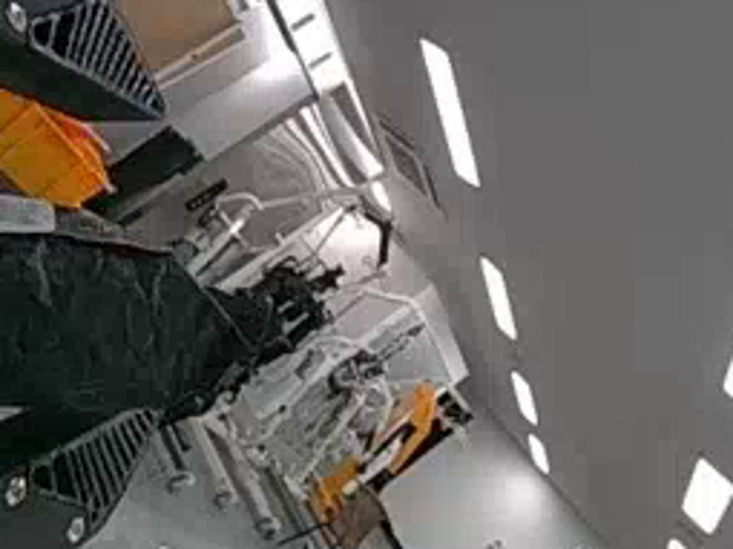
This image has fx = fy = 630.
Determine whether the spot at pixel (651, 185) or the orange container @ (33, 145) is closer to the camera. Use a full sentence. Comparing the spot at pixel (651, 185) and the orange container @ (33, 145), the smaller distance from the camera belongs to the orange container @ (33, 145).
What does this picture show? It is a tilted view of an indoor workspace with a crumpled black sheet or bag near the gripper, an orange container, metal frames and equipment, and a grey ceiling with bright lights.
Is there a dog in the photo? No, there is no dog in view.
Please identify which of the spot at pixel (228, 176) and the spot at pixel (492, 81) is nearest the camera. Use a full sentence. Of the spot at pixel (228, 176) and the spot at pixel (492, 81), the camera is closer to the spot at pixel (492, 81).
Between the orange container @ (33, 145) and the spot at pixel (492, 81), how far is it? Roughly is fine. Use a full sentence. The 3D distance between the spot at pixel (492, 81) and the orange container @ (33, 145) comes to 9 feet.
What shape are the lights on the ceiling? They are long, narrow rectangles.
